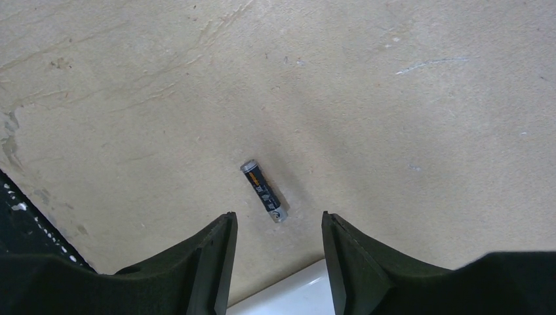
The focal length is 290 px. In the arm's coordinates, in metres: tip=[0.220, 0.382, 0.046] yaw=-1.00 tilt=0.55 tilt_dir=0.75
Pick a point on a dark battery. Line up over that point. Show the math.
Dark battery: at (250, 167)
Spot straight below the gripper: (285, 188)
Gap right in the image ≈ -0.021 m
Gap up in the image ≈ 0.015 m
Image right, in the arm's axes = (cos(yaw), sin(yaw)) = (cos(-1.00), sin(-1.00)) = (0.540, -0.841)
Image up, in the arm's axes = (-sin(yaw), cos(yaw)) = (0.841, 0.540)
Move = gap right · image right + gap up · image up = -0.021 · (0.540, -0.841) + 0.015 · (0.841, 0.540) = (0.001, 0.026) m
New position = tip + move = (0.220, 0.382) + (0.001, 0.026) = (0.221, 0.408) m
Distance to move = √(0.001² + 0.026²) = 0.026 m
Already lined up (within 0.02 m)? 0.026 ≥ 0.02, so no
